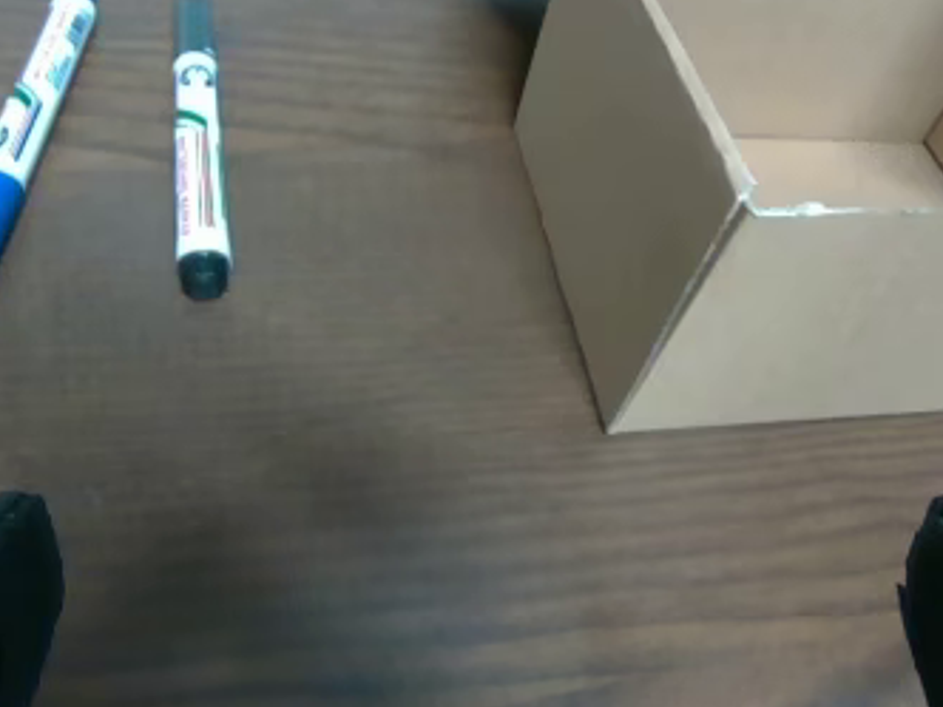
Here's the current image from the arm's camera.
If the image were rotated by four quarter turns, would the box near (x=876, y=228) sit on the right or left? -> Right
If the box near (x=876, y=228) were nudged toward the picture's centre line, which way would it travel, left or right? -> Left
